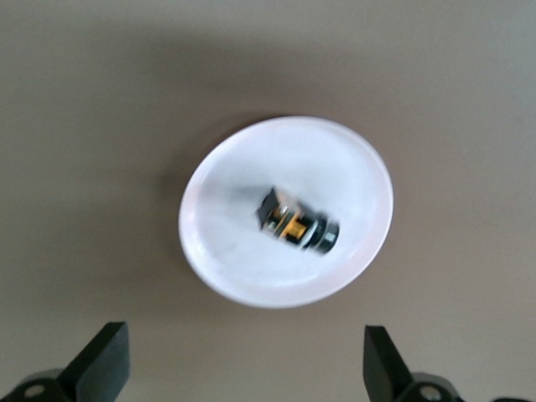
* **jaw tips to the plate @ (x=313, y=159) forward along the gripper's pointing direction (cm):** 18.9
* **Hand cam up/down from the gripper's centerline for the plate @ (x=313, y=159):** up
* **the plate @ (x=313, y=159) sideways correction (cm):** 4.5 right
